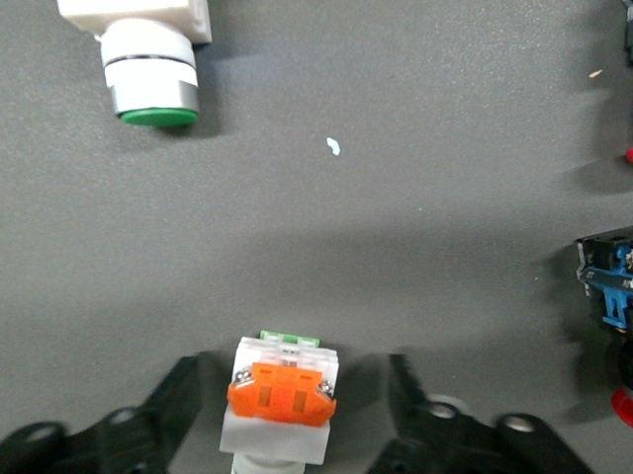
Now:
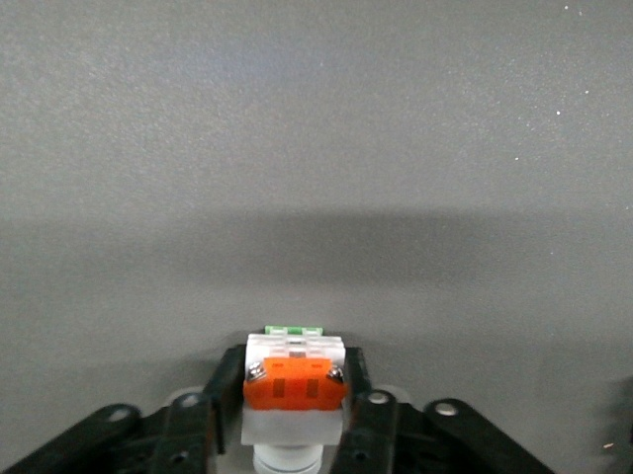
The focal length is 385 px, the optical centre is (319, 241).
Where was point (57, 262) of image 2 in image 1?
out of view
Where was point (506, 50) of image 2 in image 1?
out of view
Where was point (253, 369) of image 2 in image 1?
moved
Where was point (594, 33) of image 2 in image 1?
out of view
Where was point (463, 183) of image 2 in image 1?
out of view
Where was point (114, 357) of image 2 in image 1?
out of view
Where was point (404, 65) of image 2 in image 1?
out of view
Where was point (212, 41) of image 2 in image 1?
out of view
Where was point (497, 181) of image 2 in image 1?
out of view
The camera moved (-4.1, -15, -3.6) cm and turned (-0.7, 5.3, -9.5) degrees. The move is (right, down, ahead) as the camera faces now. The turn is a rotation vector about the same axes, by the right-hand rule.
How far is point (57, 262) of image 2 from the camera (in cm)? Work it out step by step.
Match in image 1: out of view, so can't triangulate
Depth by eye ≈ 14.6 cm
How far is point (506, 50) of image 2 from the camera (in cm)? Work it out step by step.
Match in image 1: out of view, so can't triangulate
Depth by eye ≈ 15.0 cm
